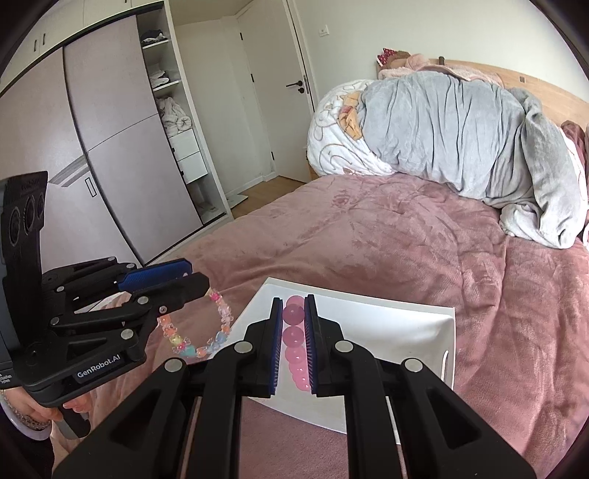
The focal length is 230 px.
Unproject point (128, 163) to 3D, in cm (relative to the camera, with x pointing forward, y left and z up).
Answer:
(116.7, 113.2, 55.5)

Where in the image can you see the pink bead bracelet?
(294, 335)

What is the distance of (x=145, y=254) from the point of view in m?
1.466

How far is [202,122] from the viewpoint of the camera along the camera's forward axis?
6.107 feet

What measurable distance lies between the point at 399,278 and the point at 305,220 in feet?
0.968

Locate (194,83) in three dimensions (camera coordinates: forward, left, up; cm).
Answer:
(162.6, 97.3, 156.5)

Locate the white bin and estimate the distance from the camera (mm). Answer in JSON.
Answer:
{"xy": [386, 324], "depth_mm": 290}

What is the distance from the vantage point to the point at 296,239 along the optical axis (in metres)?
0.562

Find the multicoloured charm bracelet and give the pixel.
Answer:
[198,331]

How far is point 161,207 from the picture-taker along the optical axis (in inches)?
57.02

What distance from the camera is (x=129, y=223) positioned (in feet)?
4.283

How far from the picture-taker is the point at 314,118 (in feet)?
2.730

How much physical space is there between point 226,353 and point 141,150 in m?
1.671

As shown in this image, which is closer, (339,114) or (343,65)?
(339,114)

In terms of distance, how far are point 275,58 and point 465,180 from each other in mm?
1868

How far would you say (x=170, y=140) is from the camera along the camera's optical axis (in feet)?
4.430

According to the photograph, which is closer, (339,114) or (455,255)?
(455,255)

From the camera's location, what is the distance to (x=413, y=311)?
257 mm

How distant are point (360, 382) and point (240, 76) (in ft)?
8.652
